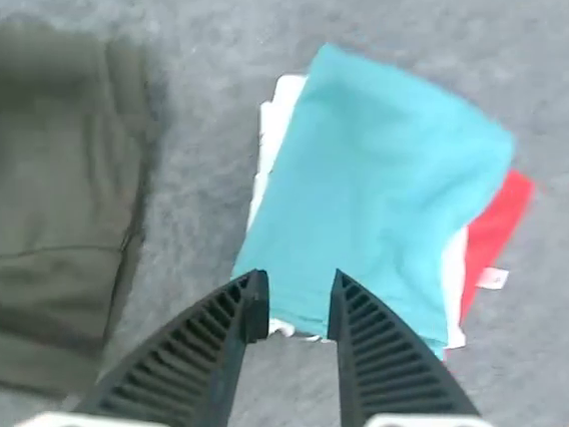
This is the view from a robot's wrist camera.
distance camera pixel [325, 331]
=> 26.8 centimeters
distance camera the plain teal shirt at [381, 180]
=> 27.7 centimeters
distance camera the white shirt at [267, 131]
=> 30.0 centimeters
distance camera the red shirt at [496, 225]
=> 31.2 centimeters
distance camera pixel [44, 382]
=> 26.4 centimeters
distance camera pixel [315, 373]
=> 31.1 centimeters
